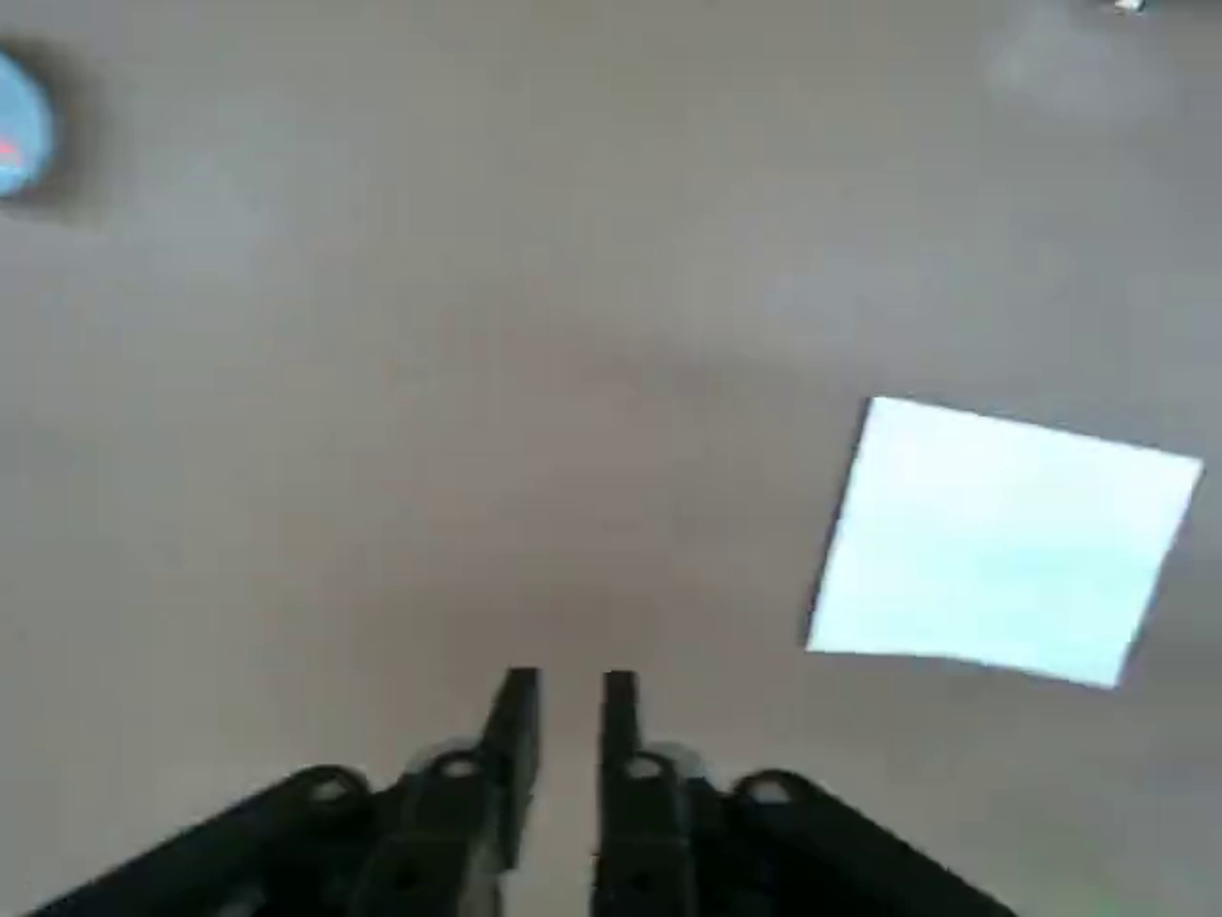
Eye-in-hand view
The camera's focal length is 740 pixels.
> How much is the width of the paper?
approximately 205 mm
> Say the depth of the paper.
approximately 605 mm
